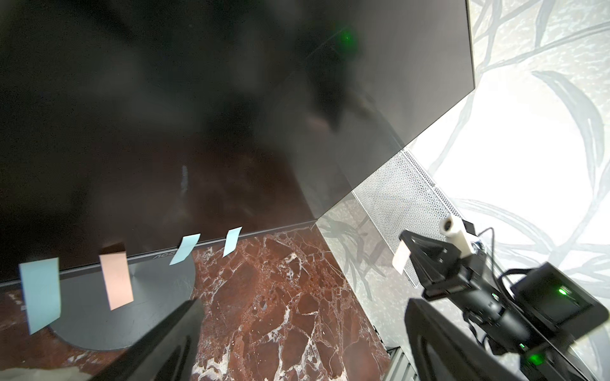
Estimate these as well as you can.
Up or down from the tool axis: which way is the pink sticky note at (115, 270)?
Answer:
down
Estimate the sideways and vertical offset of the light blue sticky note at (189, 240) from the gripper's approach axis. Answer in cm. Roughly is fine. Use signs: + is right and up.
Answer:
[-14, -8]
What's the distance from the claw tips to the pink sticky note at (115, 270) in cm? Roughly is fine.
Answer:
23
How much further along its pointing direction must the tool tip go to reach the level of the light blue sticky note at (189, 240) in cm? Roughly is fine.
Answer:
15
